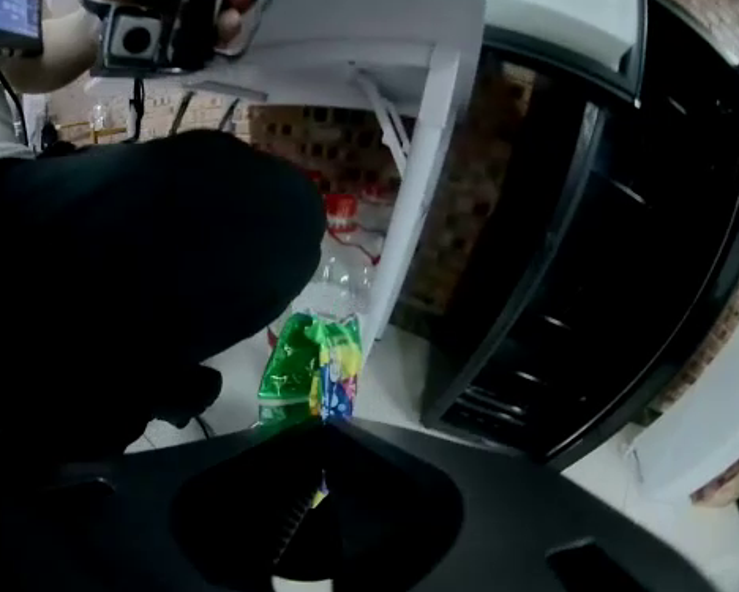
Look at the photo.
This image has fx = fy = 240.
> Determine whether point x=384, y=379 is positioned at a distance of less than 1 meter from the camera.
yes
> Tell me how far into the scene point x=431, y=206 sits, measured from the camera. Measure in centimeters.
71.9 centimeters
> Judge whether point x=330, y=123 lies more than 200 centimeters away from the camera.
no
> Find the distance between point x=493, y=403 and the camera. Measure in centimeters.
56.1 centimeters
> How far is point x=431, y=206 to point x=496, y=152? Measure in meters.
0.243 meters
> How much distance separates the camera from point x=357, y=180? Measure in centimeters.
75.0 centimeters
